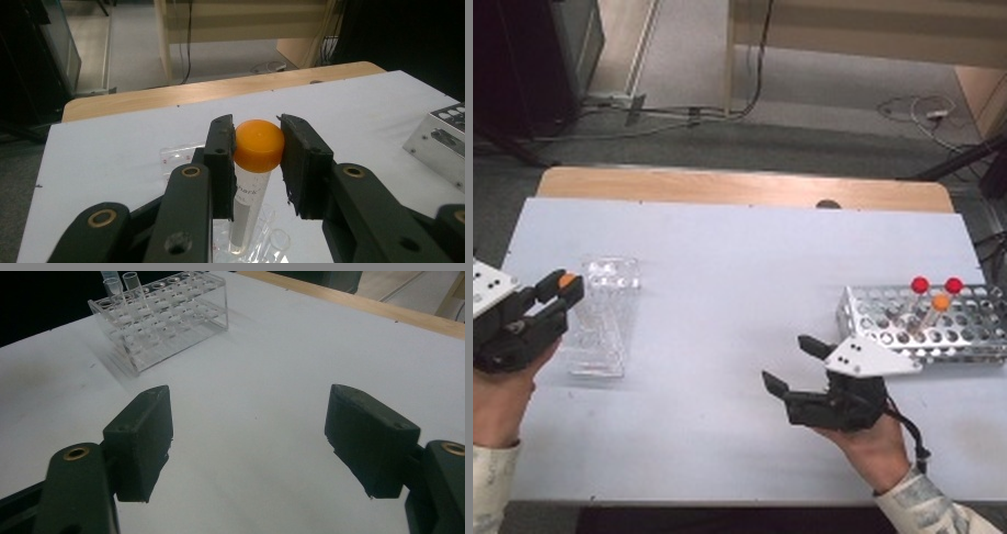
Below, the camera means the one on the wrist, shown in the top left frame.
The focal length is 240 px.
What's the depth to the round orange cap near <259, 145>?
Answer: 0.088 m
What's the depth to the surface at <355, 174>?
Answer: 0.068 m
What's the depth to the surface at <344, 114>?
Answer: 0.459 m
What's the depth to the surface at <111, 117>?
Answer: 0.398 m
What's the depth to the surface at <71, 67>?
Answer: 1.492 m
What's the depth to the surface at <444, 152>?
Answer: 0.345 m
